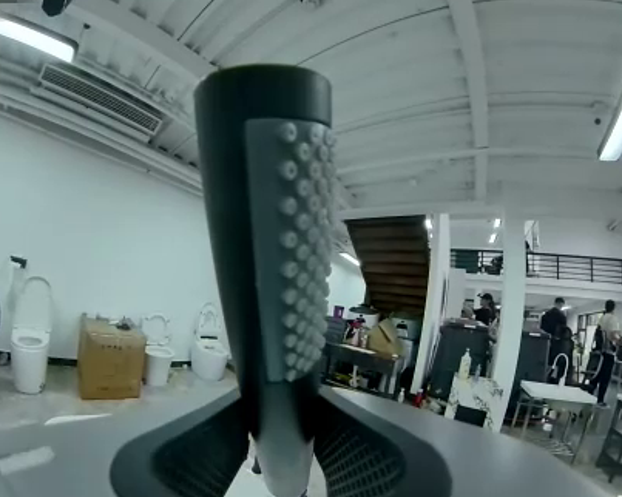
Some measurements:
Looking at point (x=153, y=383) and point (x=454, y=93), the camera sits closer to point (x=454, y=93).
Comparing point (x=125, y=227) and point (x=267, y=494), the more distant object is point (x=125, y=227).
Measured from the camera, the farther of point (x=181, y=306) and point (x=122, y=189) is point (x=181, y=306).
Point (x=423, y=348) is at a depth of 2.6 m.
